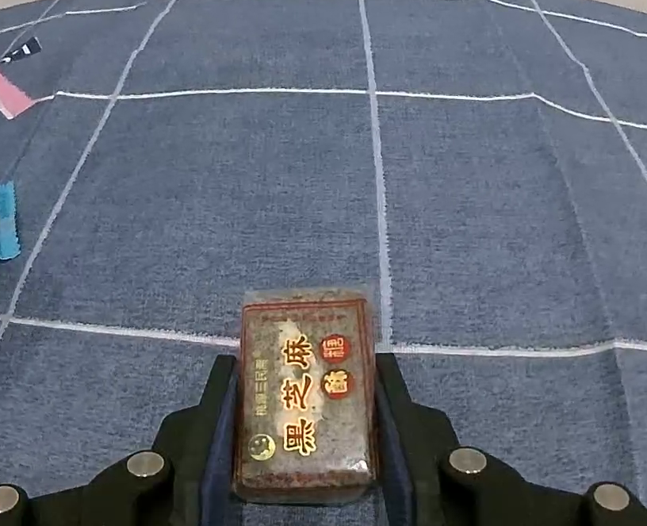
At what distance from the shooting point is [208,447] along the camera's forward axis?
8.4 cm

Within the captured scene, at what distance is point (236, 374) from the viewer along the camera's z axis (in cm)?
10.9

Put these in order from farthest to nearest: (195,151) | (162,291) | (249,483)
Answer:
1. (195,151)
2. (162,291)
3. (249,483)

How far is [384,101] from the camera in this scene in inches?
8.21

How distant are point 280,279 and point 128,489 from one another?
8.9 centimetres

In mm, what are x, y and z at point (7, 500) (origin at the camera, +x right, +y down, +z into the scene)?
(-52, 41, 62)

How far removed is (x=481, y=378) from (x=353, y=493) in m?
0.052

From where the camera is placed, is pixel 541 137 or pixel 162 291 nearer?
pixel 162 291

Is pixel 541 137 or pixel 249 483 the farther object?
pixel 541 137

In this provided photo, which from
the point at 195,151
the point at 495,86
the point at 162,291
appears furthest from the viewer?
the point at 495,86

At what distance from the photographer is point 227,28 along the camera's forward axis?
0.838ft

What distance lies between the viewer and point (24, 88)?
23.0cm

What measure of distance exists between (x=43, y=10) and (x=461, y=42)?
1.048 feet

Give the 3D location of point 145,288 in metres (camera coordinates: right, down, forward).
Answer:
(-0.057, 0.008, 0.149)

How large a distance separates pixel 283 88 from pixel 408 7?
12.1 centimetres

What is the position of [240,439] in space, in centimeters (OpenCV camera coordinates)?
(-1.8, 3.8, 10.0)

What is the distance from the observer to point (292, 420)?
102 mm

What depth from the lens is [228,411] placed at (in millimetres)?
99

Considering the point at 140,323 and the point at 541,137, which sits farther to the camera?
the point at 541,137

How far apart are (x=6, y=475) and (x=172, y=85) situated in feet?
0.614

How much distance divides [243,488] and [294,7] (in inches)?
10.63

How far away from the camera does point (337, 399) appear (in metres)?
0.104

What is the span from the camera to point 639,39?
269 mm
